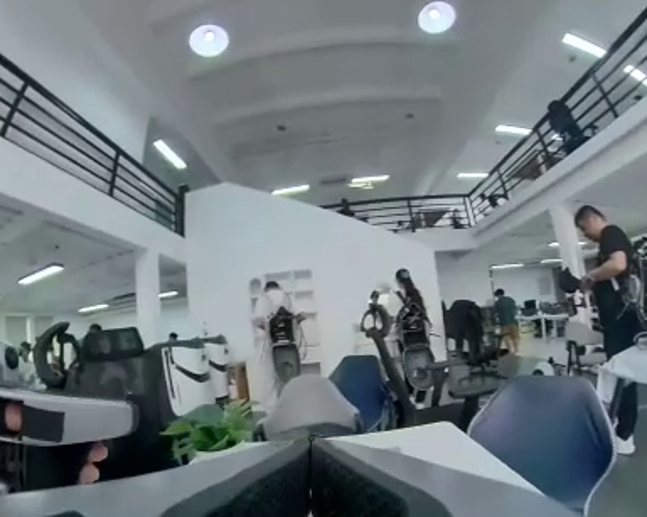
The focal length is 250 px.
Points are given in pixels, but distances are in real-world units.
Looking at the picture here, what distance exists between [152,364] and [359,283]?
285.1 cm

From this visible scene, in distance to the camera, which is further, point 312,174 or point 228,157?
point 312,174

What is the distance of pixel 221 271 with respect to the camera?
368.0cm

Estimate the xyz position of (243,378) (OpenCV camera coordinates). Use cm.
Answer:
(-104.3, 151.2, 290.8)

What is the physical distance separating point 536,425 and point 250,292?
3462 mm

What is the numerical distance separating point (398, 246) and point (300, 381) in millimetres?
2984

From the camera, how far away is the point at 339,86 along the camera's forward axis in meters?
4.974

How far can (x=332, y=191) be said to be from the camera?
26.642 feet

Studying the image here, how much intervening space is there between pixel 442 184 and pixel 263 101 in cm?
526.5

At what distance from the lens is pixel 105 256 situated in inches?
128.83

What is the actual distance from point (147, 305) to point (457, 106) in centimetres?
677.8

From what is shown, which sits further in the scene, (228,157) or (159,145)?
(228,157)

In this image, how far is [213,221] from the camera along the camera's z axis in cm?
397.3

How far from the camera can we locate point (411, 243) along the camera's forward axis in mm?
3825

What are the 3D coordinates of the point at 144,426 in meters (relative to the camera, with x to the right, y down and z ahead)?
(-0.902, 0.789, 0.900)

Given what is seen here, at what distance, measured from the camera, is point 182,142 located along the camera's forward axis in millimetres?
4976

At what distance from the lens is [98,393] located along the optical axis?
2.818ft

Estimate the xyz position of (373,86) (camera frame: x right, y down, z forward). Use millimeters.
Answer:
(1025, -3628, 5003)

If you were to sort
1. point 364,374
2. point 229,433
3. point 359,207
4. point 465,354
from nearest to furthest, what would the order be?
1. point 229,433
2. point 364,374
3. point 465,354
4. point 359,207

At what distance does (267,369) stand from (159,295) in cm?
178.2

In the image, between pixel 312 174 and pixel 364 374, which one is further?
pixel 312 174

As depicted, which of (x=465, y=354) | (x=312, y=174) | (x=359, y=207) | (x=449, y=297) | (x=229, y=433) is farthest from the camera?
(x=312, y=174)

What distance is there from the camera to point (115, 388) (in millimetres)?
926
